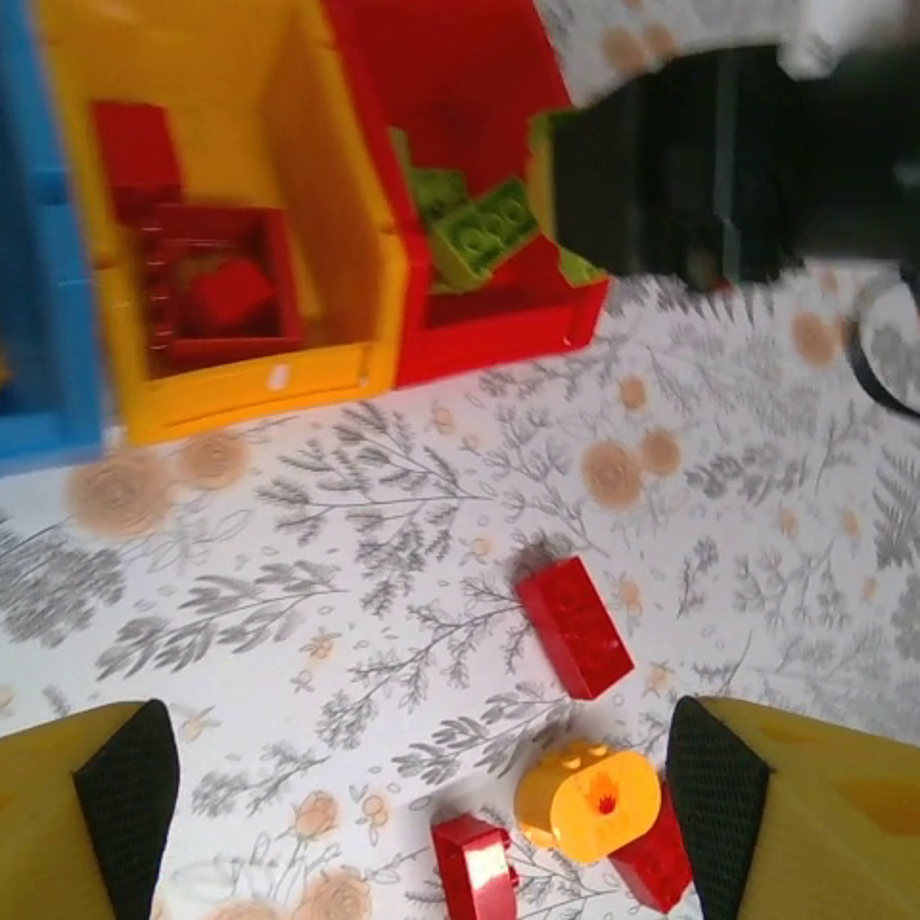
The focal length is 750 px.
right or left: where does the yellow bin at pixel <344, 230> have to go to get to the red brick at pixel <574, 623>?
right
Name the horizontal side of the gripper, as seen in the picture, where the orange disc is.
right
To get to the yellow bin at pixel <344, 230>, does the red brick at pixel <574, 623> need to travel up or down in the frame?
up
